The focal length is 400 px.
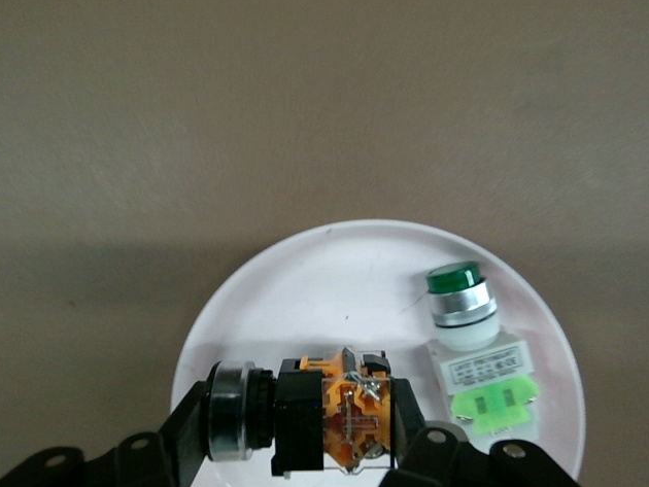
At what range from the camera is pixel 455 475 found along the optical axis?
99 millimetres

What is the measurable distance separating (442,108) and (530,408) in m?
0.14

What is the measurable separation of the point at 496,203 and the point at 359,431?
0.12 meters

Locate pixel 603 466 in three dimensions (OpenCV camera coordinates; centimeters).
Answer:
(13.7, 11.0, 19.3)

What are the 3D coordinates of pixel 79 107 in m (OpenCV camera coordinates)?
(-0.121, -0.067, 0.198)

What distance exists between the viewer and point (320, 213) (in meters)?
0.19

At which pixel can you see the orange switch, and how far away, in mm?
(335, 417), 136 mm

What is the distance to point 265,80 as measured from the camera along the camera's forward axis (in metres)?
0.19

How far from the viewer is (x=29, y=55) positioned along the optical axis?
19.8 cm

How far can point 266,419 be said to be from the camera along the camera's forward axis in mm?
136

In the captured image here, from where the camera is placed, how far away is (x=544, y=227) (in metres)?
0.19

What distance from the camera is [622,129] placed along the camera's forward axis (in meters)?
0.18

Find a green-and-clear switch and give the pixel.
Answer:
(471,341)

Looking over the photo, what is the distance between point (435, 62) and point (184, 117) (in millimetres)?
123

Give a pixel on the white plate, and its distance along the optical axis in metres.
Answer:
[303,283], 0.192 metres

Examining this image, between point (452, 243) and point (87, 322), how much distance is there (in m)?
0.18

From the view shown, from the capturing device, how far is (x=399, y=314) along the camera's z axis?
19.2 centimetres
